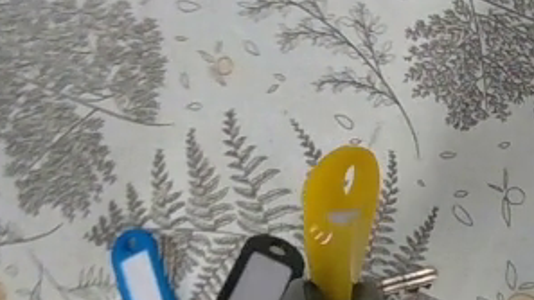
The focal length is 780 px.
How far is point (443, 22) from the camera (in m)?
0.30
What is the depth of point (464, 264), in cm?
29.4
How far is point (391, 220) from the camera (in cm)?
30.3
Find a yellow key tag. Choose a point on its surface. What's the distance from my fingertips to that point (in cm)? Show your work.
Where the fingertips would meet: at (335, 298), depth ≈ 14.9 cm
Yellow key tag: at (340, 194), depth ≈ 13.1 cm
Forward = object depth − fingertip depth = 13.1 − 14.9 = -1.8 cm
Right of the fingertips ≈ 0.1 cm
Down from the fingertips ≈ -2.0 cm
Straight-line distance = √(forward² + right² + down²) = √((-1.8)² + 0.1² + (-2.0)²) = 2.7 cm
